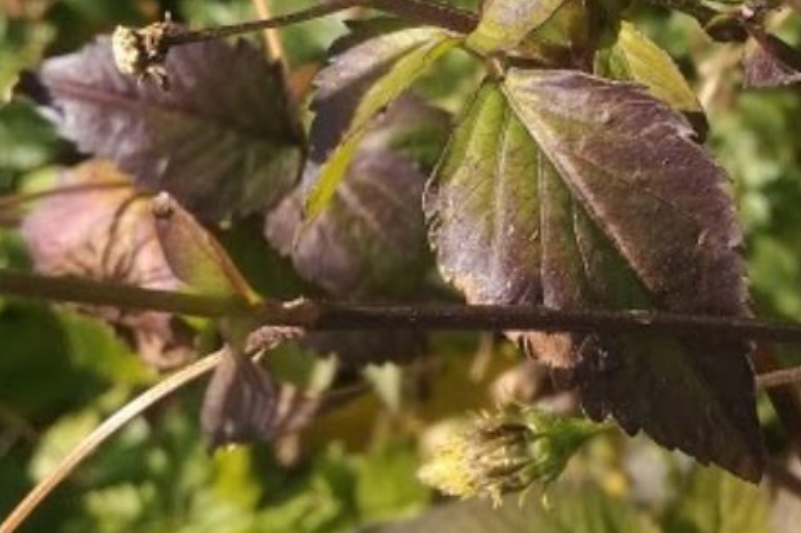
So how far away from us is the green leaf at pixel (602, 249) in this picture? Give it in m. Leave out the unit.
0.187
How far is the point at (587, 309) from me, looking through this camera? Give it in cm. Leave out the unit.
18.4
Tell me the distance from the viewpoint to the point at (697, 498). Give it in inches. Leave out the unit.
10.8
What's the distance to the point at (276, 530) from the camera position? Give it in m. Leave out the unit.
0.326
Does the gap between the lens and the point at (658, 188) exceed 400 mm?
No.
